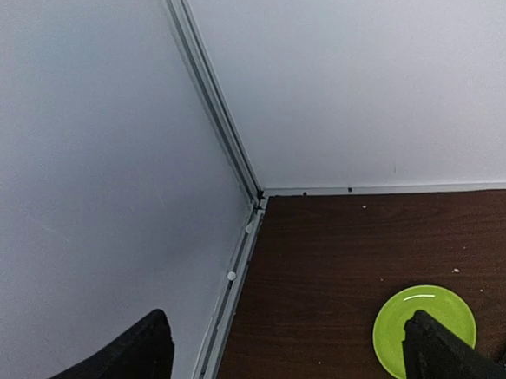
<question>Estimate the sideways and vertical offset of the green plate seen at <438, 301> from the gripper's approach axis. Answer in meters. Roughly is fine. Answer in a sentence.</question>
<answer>The alignment correction needed for the green plate seen at <438, 301> in the gripper frame is 0.22 m right and 0.23 m down.</answer>
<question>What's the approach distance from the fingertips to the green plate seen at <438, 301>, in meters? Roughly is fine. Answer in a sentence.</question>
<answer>Only counting the approach direction, the green plate seen at <438, 301> is forward of the fingertip plane by 0.20 m.</answer>
